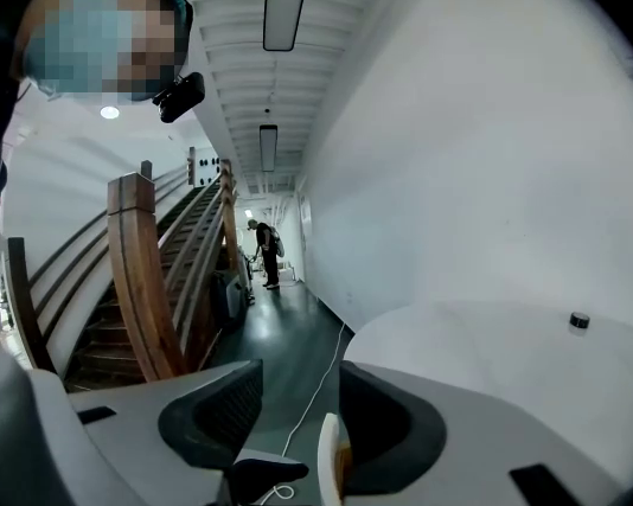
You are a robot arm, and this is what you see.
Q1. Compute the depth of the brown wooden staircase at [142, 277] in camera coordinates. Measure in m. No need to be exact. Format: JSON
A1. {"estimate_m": 0.5}

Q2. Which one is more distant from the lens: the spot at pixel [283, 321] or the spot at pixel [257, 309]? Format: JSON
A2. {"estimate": "spot at pixel [257, 309]"}

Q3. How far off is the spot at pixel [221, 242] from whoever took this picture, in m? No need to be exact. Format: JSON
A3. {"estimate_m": 2.3}

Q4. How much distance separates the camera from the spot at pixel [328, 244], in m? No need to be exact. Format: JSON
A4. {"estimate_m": 2.1}

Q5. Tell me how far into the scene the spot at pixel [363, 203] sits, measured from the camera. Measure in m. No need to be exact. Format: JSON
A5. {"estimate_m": 1.3}

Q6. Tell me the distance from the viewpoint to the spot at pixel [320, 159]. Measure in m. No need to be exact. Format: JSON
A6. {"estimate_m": 2.1}

